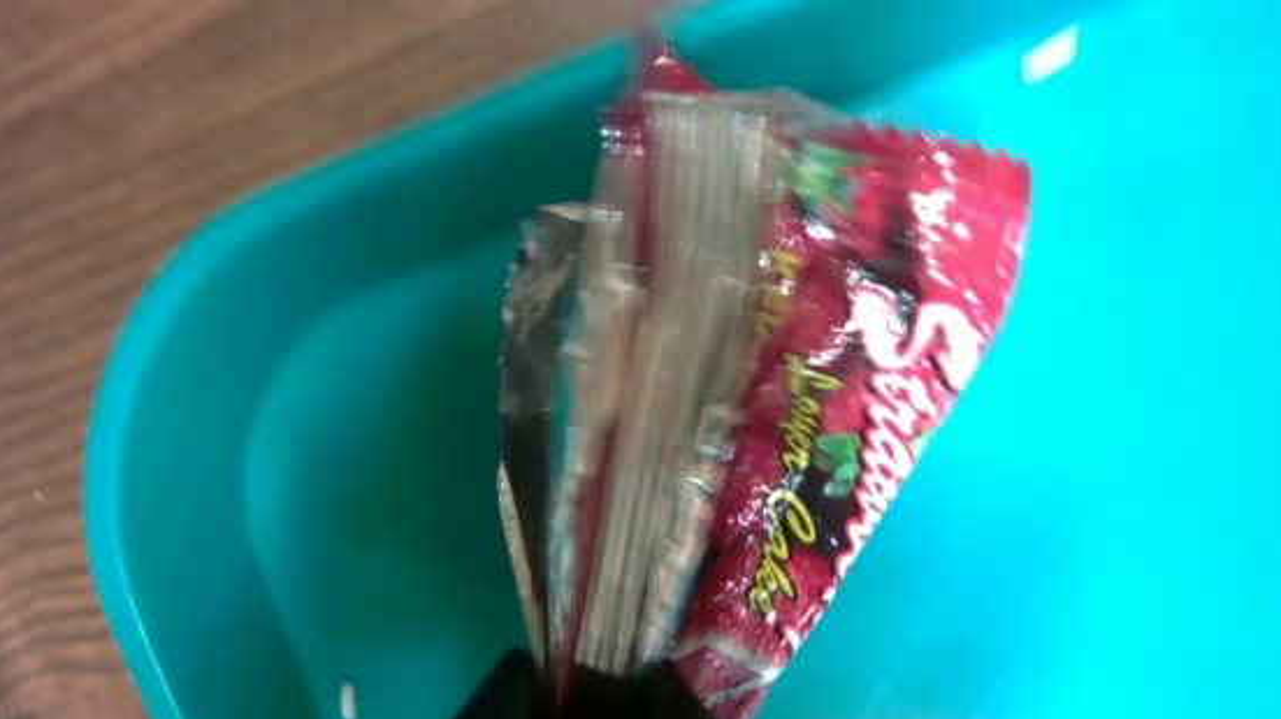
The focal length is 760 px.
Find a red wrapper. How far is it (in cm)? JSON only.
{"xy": [899, 240], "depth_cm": 7.1}
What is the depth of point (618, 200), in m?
0.073
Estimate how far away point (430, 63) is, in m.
0.105
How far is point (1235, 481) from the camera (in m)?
0.095
